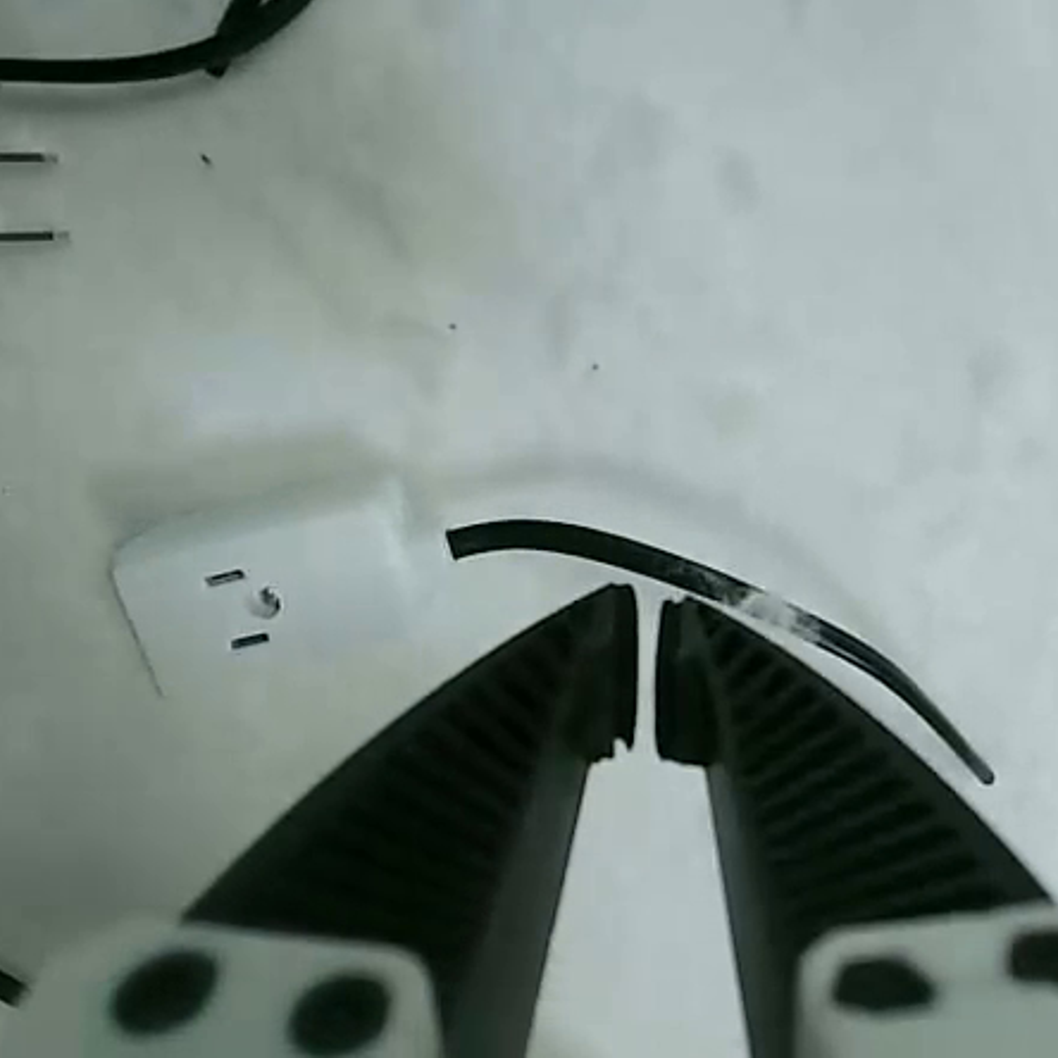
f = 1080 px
I need the width of the white outlet block seen at column 284, row 582.
[A] 0.061 metres
[B] 0.010 metres
[C] 0.033 metres
[D] 0.018 metres

[C] 0.033 metres

What size is the white outlet block seen at column 284, row 582 along its longest edge?
[A] 0.030 metres
[B] 0.016 metres
[C] 0.055 metres
[D] 0.103 metres

[C] 0.055 metres

